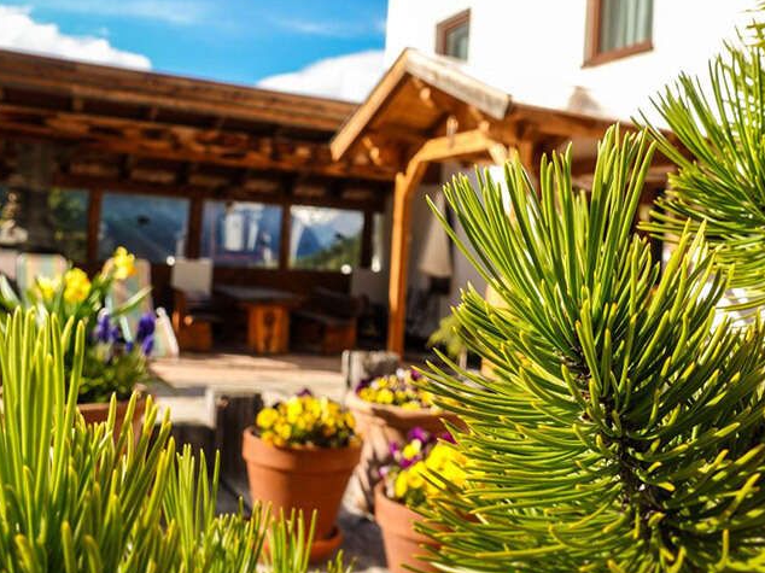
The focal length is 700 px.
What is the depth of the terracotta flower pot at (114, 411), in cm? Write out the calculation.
Edge pixels: (78, 409), (149, 397)
Real size ≈ 28.0 cm
Apparent size = √((149 - 78)² + (409 - 397)²) = 72 px
Depth = focal length × real size / apparent size = 700 × 28.0 / 72 = 272.2 cm
